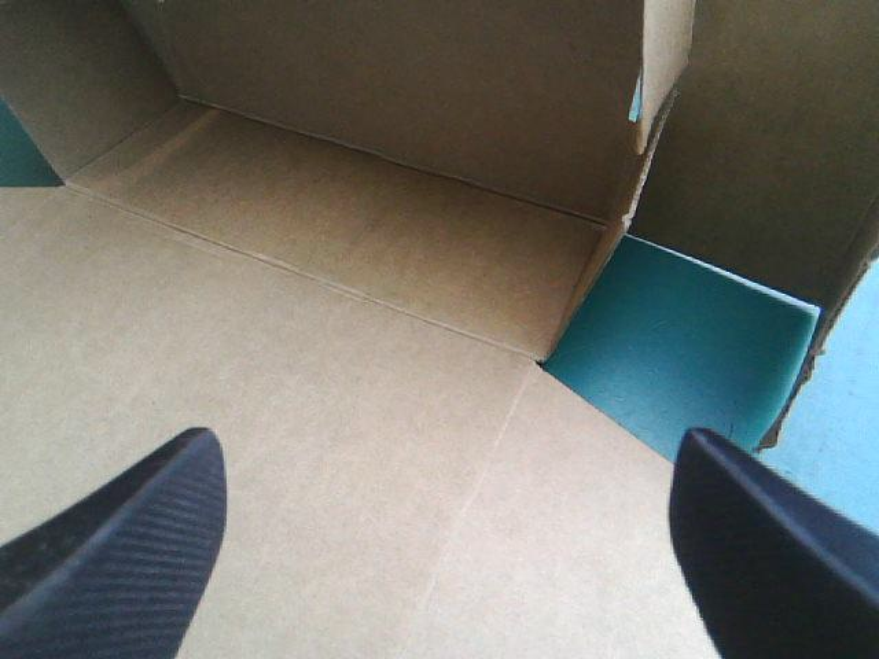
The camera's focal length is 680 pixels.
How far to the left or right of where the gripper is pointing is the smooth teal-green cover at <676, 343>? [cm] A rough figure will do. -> 10 to the right
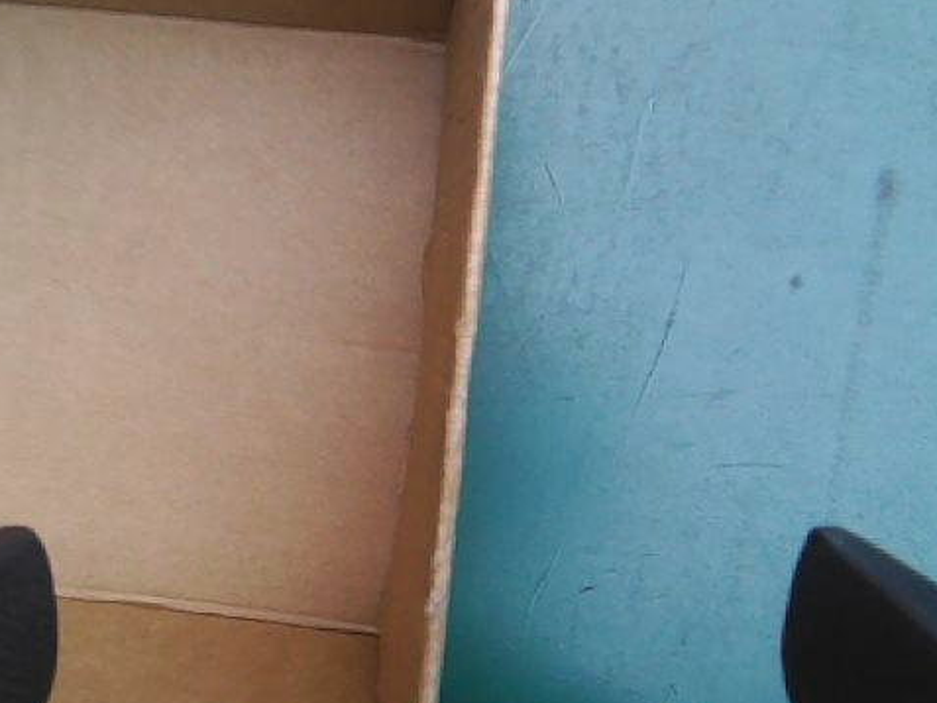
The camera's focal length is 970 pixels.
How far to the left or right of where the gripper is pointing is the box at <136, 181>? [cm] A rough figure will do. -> 8 to the left
